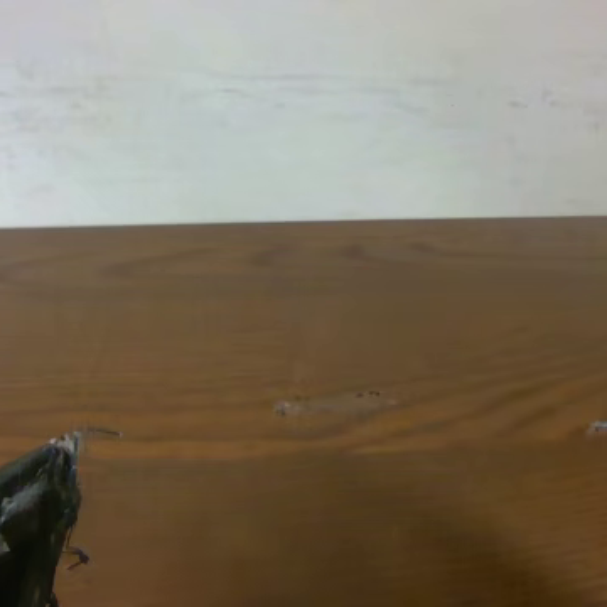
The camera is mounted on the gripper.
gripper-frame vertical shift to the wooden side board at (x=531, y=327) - 0.138 metres down.
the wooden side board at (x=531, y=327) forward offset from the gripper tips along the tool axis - 0.334 metres.
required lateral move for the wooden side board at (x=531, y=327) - Right.
